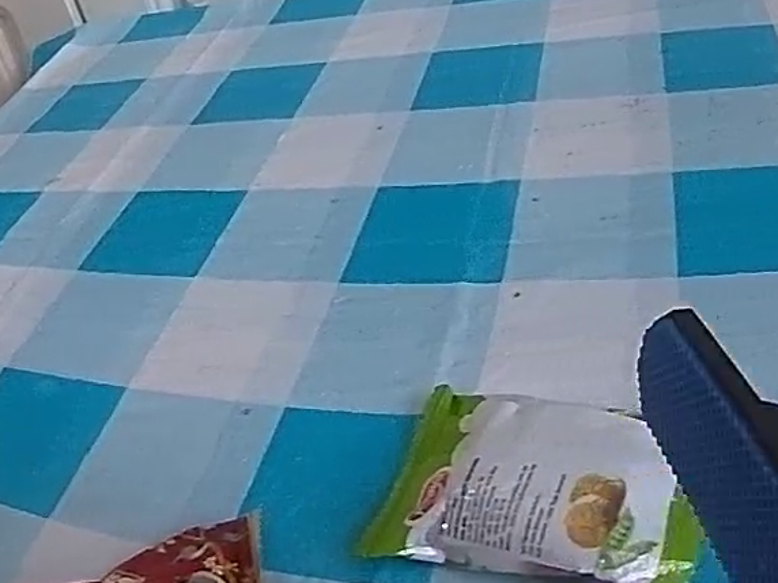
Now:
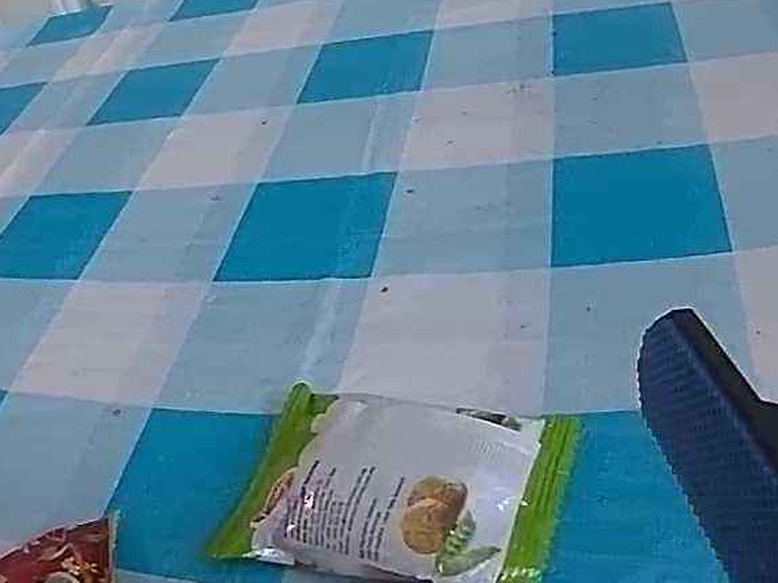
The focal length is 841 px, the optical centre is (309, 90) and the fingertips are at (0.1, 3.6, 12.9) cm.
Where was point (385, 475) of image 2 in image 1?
[547, 472]
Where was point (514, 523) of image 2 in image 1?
[668, 518]
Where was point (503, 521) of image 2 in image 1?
[660, 516]
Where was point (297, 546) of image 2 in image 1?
[452, 544]
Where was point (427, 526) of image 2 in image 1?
[591, 521]
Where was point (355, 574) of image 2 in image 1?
[511, 570]
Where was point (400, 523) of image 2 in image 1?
[564, 519]
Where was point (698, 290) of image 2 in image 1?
out of view
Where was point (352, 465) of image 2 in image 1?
[514, 462]
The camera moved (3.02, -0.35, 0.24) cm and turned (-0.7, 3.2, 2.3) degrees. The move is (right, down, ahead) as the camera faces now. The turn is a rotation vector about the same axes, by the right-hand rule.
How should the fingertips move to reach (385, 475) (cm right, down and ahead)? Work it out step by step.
Match in image 1: (547, 472)
Lens distortion: too large to triangulate
Estimated depth ≈ 17.1 cm
Right of the camera ≈ 1.7 cm
Down from the camera ≈ 8.5 cm
Offset = (right, down, depth) - fingertips = (1.7, 8.5, 17.1) - (0.1, 3.6, 12.9) = (1.6, 4.9, 4.2) cm
Is that point where the fingertips would close? no
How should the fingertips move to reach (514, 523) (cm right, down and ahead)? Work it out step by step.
Match in image 1: (668, 518)
Lens distortion: too large to triangulate
Estimated depth ≈ 15.9 cm
Right of the camera ≈ 4.4 cm
Down from the camera ≈ 9.3 cm
Offset = (right, down, depth) - fingertips = (4.4, 9.3, 15.9) - (0.1, 3.6, 12.9) = (4.3, 5.7, 3.0) cm
Is that point where the fingertips would close? no
